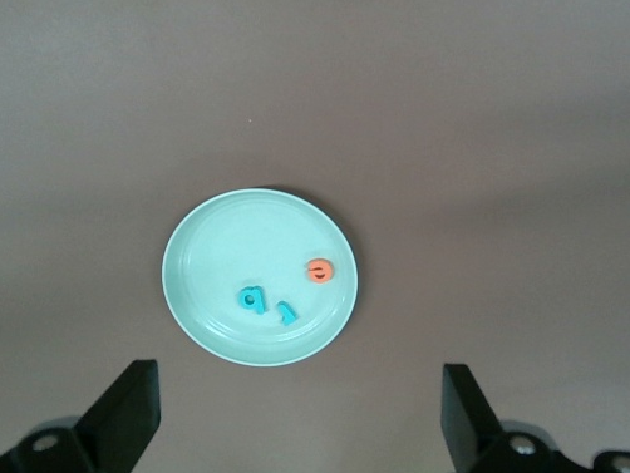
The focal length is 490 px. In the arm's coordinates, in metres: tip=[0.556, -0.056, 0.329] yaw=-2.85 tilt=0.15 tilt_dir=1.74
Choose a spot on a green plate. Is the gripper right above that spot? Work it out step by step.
Green plate: at (202, 271)
Where the gripper would land: (328, 171)
Gap right in the picture ≈ -0.134 m
Gap up in the picture ≈ -0.106 m
Picture right, in the arm's axes = (cos(yaw), sin(yaw)) = (cos(-2.85), sin(-2.85)) = (-0.958, -0.287)
Picture up, in the arm's axes = (-sin(yaw), cos(yaw)) = (0.287, -0.958)
Move = gap right × picture right + gap up × picture up = -0.134 × (-0.958, -0.287) + (-0.106) × (0.287, -0.958) = (0.098, 0.140) m
New position = tip + move = (0.556, -0.056) + (0.098, 0.140) = (0.654, 0.084) m
Distance to move = √(0.098² + 0.140²) = 0.171 m
Lined up (within 0.02 m)? 0.171 ≥ 0.02, so no
